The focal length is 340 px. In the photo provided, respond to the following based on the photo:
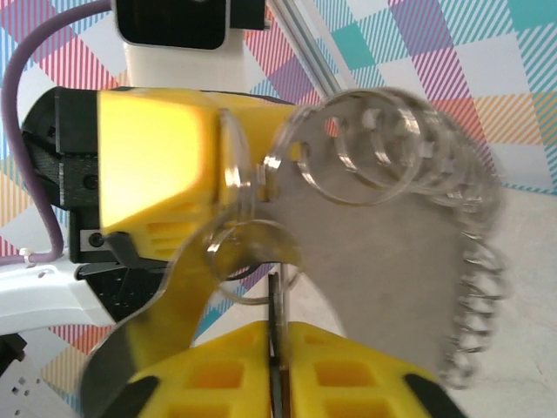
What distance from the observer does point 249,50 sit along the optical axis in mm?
732

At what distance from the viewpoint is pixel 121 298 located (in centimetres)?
23.4

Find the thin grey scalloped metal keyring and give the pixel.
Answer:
(470, 261)

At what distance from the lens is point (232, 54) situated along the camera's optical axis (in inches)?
5.52

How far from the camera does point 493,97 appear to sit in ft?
1.666

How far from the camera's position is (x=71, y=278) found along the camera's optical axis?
0.789 feet

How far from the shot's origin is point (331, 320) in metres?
0.583

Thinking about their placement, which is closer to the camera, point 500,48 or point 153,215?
point 153,215

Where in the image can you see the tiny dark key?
[275,305]

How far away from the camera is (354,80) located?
2.443 ft

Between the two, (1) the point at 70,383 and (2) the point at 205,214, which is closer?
(2) the point at 205,214

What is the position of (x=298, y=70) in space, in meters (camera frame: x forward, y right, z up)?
(0.786, 0.055, 0.321)

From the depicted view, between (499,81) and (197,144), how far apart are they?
22.31 inches

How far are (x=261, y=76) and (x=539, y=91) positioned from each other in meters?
0.507

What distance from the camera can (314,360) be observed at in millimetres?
70

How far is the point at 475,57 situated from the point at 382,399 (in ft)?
1.863

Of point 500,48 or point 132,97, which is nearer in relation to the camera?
point 132,97

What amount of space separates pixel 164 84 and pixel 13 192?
0.622m

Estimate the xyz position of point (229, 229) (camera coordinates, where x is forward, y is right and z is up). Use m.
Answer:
(0.068, -0.009, -0.004)
